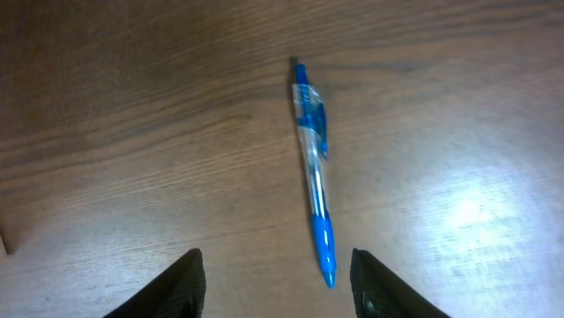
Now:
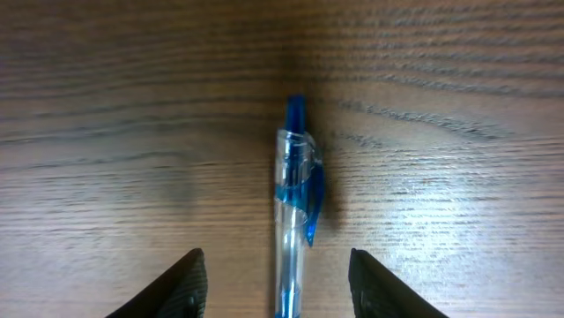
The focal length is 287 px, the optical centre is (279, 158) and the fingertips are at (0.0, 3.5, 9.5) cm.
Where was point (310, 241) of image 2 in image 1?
[326, 156]
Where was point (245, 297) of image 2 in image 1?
[291, 213]
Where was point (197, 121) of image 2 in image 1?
[247, 94]
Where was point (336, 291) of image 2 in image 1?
[352, 194]
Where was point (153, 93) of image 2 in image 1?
[220, 82]
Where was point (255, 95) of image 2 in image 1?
[278, 71]
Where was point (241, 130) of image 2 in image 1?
[273, 94]
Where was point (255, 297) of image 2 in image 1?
[297, 212]
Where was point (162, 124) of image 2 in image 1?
[227, 100]
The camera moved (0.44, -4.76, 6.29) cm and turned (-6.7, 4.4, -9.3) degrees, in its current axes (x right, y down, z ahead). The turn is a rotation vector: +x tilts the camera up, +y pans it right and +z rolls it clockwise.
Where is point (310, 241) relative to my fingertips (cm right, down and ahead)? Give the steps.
Same point in image 1: (326, 156)
Lens distortion: small
Corrected for the turn = (326, 156) rotated by (6.7, -4.4, 9.3) degrees = (306, 128)
Shift in y = 128 - 241 = -113 px
Pixels from centre = 128 - 158 = -30 px
Depth = (focal length * move down - pixels from centre * move ahead) / shift = (287 * (-4.76) - (-30) * 6.29) / (-113) = (-1366.12 - (-188.7)) / (-113) = -1177.42 / (-113) = 10.4 cm
Right of the camera = (x - centre x) * depth / focal length = (310 - 279) * 10.4 / 287 = 1.1 cm
Down from the camera = (y - centre y) * depth / focal length = (241 - 158) * 10.4 / 287 = 3.0 cm
Offset = (right, down, depth) - fingertips = (1.1, 3.0, 10.4) - (0.0, 3.5, 9.5) = (1.1, -0.5, 0.9) cm
If I closed now, would that point be between the fingertips? maybe
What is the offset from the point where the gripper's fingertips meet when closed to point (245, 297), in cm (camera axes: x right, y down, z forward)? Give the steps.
Same point in image 1: (291, 213)
Lens distortion: small
Corrected for the turn = (291, 213) rotated by (6.7, -4.4, 9.3) degrees = (263, 178)
Shift in y = 178 - 297 = -119 px
Pixels from centre = 178 - 158 = 20 px
Depth = (focal length * move down - pixels from centre * move ahead) / shift = (287 * (-4.76) - 20 * 6.29) / (-119) = (-1366.12 - 125.8) / (-119) = -1491.92 / (-119) = 12.5 cm
Right of the camera = (x - centre x) * depth / focal length = (245 - 279) * 12.5 / 287 = -1.5 cm
Down from the camera = (y - centre y) * depth / focal length = (297 - 158) * 12.5 / 287 = 6.1 cm
Offset = (right, down, depth) - fingertips = (-1.5, 6.1, 12.5) - (0.0, 3.5, 9.5) = (-1.5, 2.6, 3.0) cm
If I closed now, would that point be between the fingertips? no
